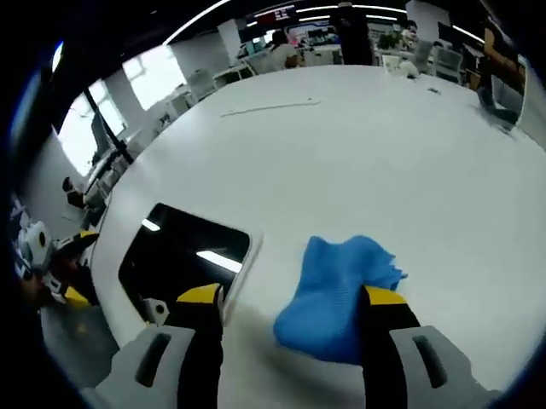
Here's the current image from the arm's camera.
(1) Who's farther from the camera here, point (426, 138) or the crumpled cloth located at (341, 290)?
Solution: It would be point (426, 138).
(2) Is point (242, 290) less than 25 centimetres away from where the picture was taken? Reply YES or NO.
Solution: YES.
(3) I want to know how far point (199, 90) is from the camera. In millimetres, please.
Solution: Looks like 2701 millimetres.
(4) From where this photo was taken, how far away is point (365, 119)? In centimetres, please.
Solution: Around 26.8 centimetres.
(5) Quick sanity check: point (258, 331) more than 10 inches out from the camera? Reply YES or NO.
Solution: NO.
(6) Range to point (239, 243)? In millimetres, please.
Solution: 171 millimetres or so.
